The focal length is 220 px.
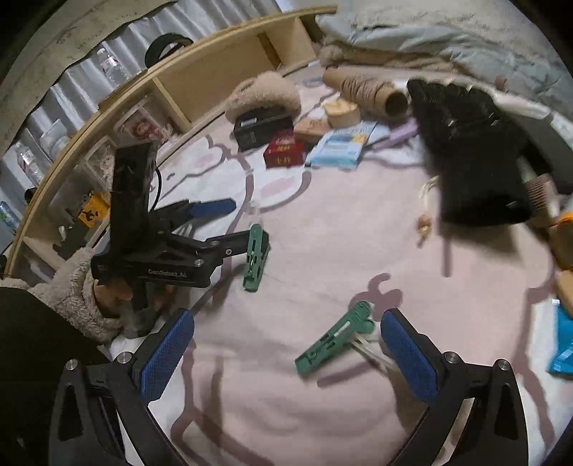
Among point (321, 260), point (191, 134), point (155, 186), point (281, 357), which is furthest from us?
point (191, 134)

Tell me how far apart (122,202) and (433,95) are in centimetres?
33.8

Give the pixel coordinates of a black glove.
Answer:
(469,143)

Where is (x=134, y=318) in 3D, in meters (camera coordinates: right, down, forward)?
(-0.166, 0.078, 0.186)

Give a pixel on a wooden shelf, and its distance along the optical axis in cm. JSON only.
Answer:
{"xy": [214, 68], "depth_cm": 70.8}

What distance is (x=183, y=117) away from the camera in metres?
0.574

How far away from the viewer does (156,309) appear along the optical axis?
19.6cm

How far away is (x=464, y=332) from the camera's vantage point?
90 mm

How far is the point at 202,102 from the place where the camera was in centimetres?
76.5

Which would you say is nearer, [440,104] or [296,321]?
[296,321]

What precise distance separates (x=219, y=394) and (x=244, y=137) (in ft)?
1.169

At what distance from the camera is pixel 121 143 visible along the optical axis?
535mm

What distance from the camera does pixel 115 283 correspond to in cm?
14.2

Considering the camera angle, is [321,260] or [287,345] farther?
[321,260]

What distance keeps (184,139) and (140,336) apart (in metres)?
0.630

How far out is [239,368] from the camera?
0.131 meters

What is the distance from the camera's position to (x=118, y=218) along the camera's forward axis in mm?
125

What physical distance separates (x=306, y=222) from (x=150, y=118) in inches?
28.63

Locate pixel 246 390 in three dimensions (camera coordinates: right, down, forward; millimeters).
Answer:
(-27, 93, 119)
